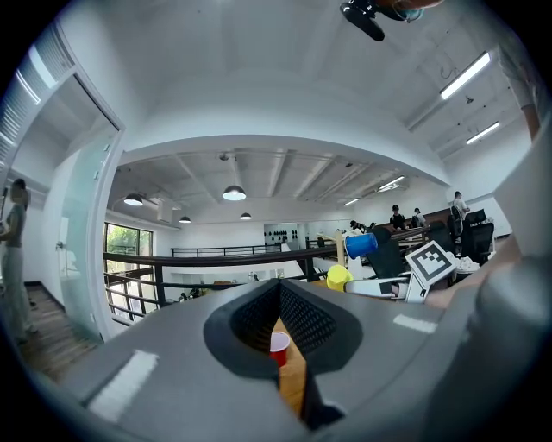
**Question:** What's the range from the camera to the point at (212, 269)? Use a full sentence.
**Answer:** The point at (212, 269) has a depth from the camera of 599.8 centimetres.

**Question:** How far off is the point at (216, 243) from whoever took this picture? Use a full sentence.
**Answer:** The point at (216, 243) sits 618.7 centimetres from the camera.

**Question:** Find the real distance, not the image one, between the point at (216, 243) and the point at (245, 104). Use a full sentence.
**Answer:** The point at (216, 243) and the point at (245, 104) sit about 625.0 centimetres from each other.

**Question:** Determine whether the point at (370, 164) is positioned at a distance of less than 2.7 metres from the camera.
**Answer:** no

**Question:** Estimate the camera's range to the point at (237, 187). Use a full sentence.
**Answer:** Along the camera's viewing axis, the point at (237, 187) is 266.7 centimetres out.

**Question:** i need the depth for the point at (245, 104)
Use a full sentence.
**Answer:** The point at (245, 104) has a depth from the camera of 122.9 centimetres.

